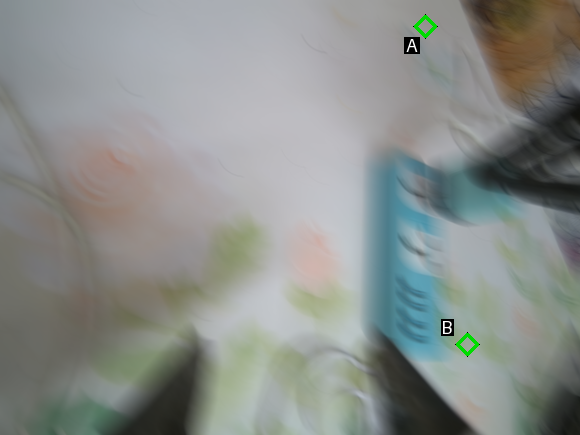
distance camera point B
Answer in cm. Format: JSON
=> {"estimate_cm": 26}
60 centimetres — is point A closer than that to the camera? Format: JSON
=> {"estimate": true}
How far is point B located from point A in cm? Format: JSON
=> {"estimate_cm": 39}
